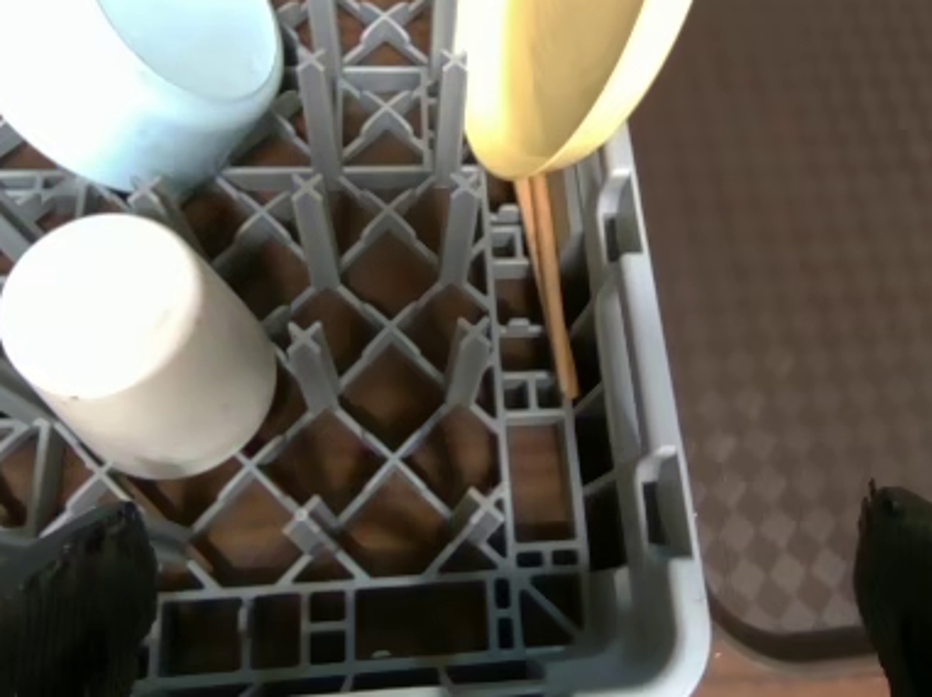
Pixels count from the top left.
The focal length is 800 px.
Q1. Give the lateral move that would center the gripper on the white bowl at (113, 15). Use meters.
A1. left: 0.128 meters

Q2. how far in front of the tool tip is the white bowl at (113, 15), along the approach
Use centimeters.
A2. 20.6 centimeters

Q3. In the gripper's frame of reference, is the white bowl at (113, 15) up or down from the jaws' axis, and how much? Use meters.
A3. up: 0.028 meters

